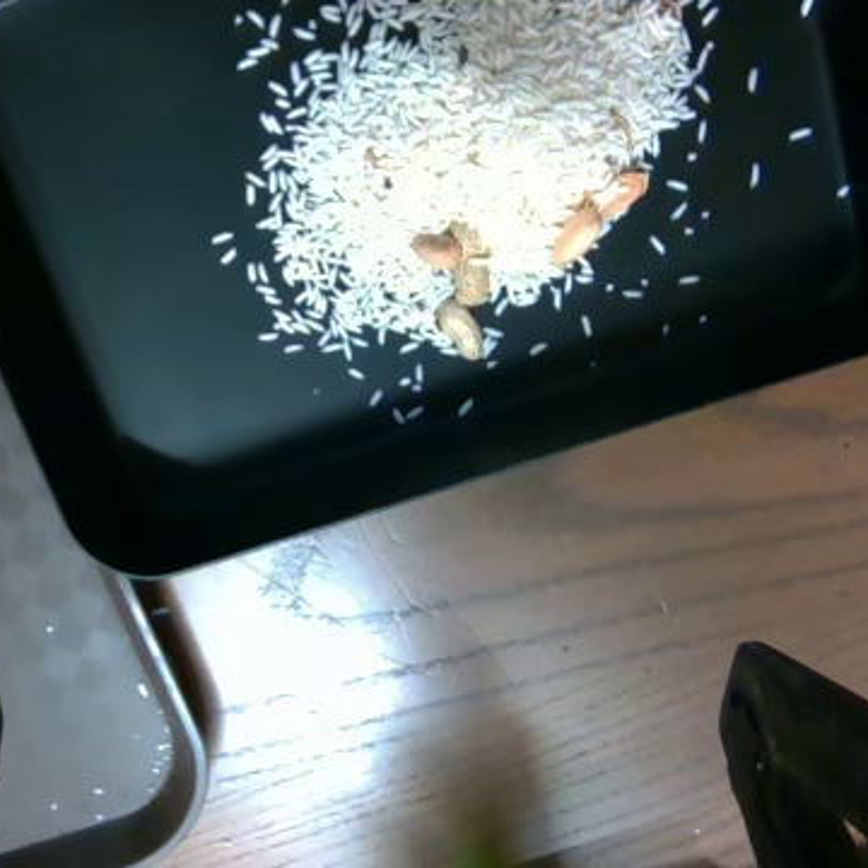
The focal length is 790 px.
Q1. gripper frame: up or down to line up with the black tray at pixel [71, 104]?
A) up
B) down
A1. A

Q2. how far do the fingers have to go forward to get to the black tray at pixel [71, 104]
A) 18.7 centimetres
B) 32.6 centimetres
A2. A

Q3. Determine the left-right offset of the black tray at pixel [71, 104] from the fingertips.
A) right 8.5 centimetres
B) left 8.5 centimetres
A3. B

